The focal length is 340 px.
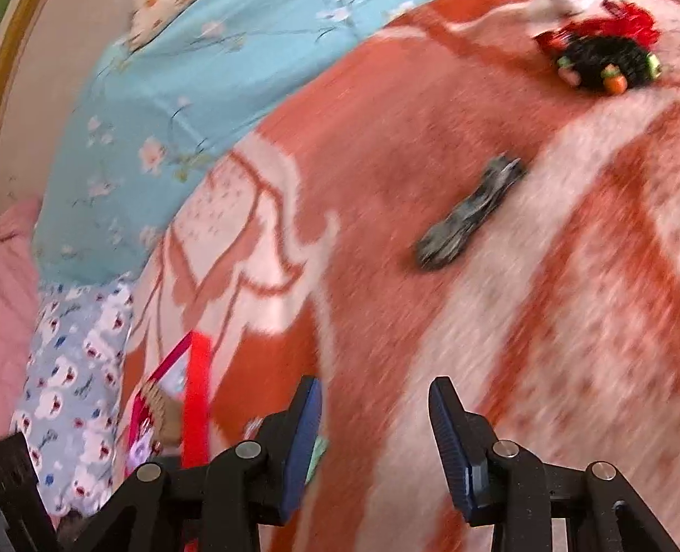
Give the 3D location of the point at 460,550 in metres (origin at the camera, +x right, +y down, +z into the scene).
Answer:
(0.042, 0.101, 0.091)

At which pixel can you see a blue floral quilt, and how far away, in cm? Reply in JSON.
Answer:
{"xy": [229, 75], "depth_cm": 41.8}

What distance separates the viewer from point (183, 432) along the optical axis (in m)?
0.274

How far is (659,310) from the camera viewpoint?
85 mm

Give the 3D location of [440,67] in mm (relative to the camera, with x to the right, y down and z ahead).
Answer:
(94, -209, 286)

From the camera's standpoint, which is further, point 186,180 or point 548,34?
point 186,180

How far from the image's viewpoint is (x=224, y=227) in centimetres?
48.2

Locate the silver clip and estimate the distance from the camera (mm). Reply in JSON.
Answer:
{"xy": [469, 215], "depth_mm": 183}

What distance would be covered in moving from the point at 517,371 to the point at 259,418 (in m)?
0.218

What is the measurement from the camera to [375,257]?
0.247 meters

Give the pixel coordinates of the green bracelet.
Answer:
[321, 452]

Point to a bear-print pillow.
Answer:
(74, 359)

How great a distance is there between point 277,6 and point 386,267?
1.335 feet

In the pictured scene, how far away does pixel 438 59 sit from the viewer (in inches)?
11.74

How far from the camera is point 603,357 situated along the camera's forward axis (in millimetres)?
96

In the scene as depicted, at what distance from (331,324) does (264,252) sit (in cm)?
17.3

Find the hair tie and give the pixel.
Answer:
(602, 53)

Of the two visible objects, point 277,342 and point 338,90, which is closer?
point 277,342

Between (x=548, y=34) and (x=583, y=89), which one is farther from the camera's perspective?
(x=548, y=34)

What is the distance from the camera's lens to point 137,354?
1.891 feet

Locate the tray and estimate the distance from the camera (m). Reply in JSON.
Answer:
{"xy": [196, 388], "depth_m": 0.323}

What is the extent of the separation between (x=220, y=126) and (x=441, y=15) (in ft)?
1.140

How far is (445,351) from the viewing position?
0.517 feet
